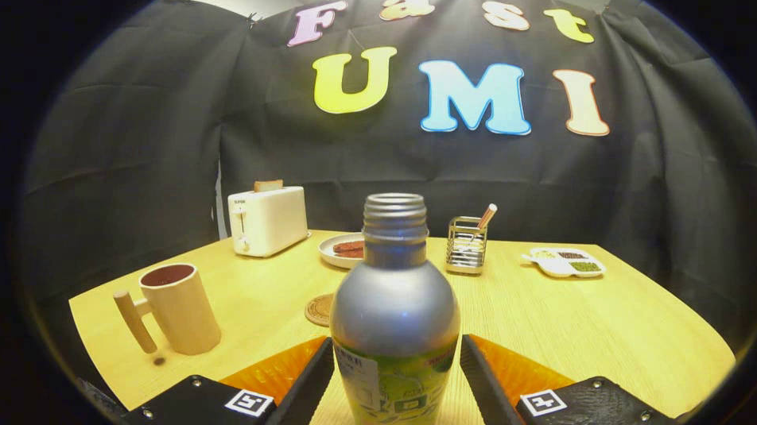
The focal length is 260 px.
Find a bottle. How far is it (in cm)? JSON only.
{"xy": [394, 323], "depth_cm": 9.6}
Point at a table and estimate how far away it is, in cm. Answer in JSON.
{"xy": [599, 323], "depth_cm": 25.4}
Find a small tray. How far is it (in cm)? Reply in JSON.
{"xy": [566, 262], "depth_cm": 44.8}
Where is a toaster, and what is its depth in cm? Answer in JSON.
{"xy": [267, 220], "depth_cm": 55.6}
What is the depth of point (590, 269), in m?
0.407
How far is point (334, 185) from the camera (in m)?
0.845
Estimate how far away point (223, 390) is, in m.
0.066
